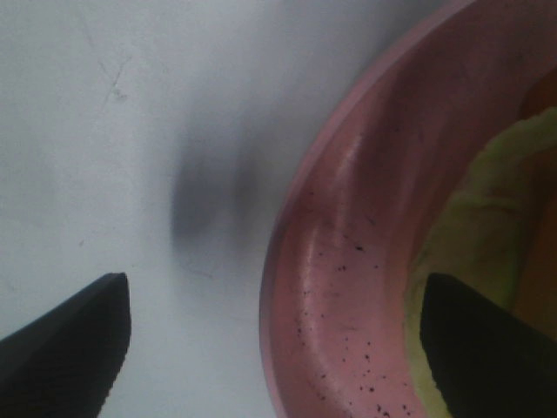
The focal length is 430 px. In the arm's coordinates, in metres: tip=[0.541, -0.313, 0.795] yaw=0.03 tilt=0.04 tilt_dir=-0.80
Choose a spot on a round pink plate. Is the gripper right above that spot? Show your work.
Round pink plate: at (392, 152)
Spot straight below the gripper: (274, 251)
Offset right in the picture ≈ 0.036 m
Offset up in the picture ≈ 0.035 m
Picture right, in the arm's axes = (cos(yaw), sin(yaw)) = (cos(0.03), sin(0.03)) = (1.000, 0.030)
Picture up, in the arm's axes = (-sin(yaw), cos(yaw)) = (-0.030, 1.000)
Move = offset right · picture right + offset up · picture up = 0.036 · (1.000, 0.030) + 0.035 · (-0.030, 1.000) = (0.035, 0.036) m
Goal = tip + move = (0.541, -0.313) + (0.035, 0.036) = (0.576, -0.277) m
Distance to move = √(0.035² + 0.036²) = 0.050 m
Lined up (within 0.02 m)? 0.050 ≥ 0.02, so no
